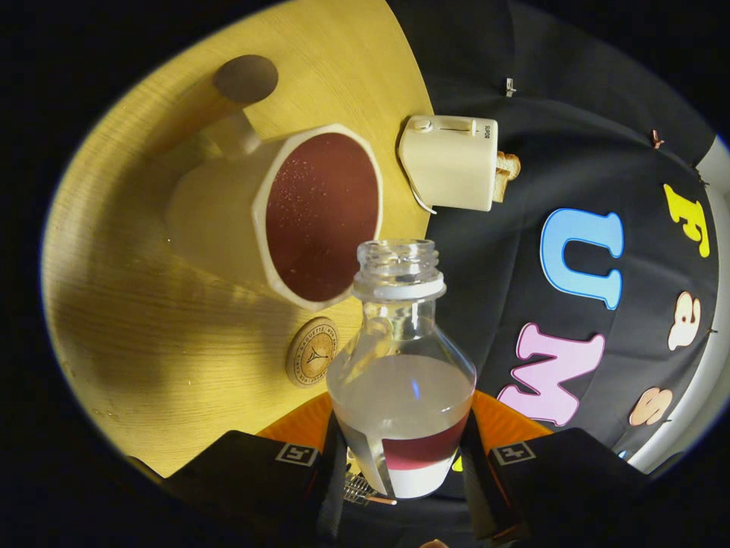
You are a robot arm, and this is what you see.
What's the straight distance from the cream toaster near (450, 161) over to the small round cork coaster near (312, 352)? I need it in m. 0.356m
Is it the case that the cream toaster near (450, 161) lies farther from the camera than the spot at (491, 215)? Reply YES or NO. NO
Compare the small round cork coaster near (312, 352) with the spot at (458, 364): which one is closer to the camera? the spot at (458, 364)
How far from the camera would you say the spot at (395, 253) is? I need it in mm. 81mm
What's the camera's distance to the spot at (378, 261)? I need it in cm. 8.3cm
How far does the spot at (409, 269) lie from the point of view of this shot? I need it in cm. 8.2cm
